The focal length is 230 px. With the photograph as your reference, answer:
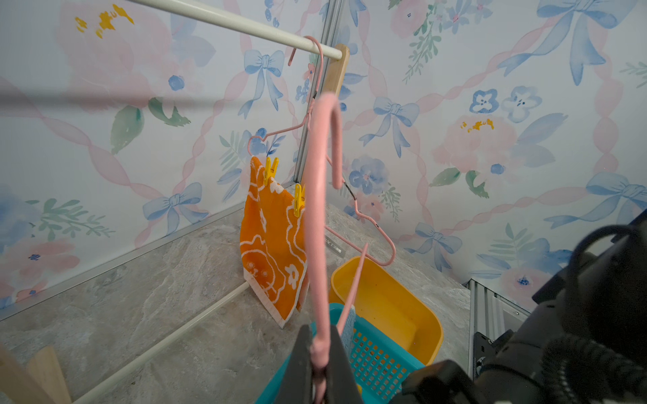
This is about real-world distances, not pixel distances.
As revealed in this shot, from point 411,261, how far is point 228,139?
0.656 metres

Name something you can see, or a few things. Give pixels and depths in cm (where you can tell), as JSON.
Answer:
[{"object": "pink wire hanger", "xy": [322, 209]}, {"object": "orange towel", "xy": [273, 251], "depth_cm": 46.8}]

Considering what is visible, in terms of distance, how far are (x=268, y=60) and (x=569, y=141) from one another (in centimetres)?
75.5

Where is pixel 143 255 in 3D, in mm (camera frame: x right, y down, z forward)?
(-390, 104, 501)

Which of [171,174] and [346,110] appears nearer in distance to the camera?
[171,174]

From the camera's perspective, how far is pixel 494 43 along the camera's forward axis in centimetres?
53.7

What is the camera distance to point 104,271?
45.3cm

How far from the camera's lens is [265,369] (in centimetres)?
39.9

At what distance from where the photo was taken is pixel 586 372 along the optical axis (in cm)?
10.6

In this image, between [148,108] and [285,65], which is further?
[285,65]

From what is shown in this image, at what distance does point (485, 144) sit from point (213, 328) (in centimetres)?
77.0

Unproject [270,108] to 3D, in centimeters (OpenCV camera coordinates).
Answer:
(-14.8, -27.4, 68.3)

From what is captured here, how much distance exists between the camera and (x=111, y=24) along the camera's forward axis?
13.38 inches

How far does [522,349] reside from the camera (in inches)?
5.43

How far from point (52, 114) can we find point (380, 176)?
76.9 centimetres

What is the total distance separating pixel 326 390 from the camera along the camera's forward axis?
6.7cm

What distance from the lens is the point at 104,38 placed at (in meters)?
0.341

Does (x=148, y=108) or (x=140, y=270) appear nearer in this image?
(x=148, y=108)
